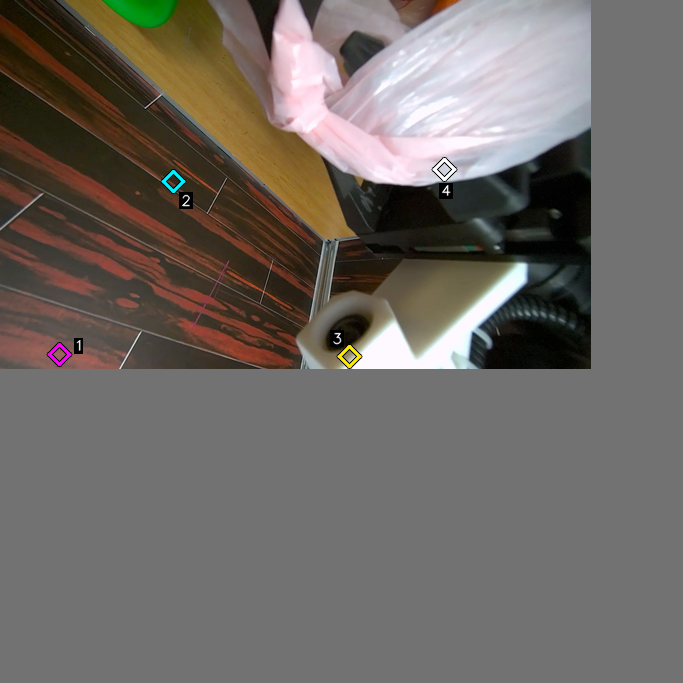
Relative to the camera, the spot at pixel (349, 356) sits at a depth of 6.9 cm.
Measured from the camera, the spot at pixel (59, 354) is 28.1 cm away.
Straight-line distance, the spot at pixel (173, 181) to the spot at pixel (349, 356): 46.6 cm.
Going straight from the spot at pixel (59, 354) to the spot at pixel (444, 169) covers 47.5 cm.
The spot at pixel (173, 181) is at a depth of 44.5 cm.
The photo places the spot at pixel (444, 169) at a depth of 6.7 cm.
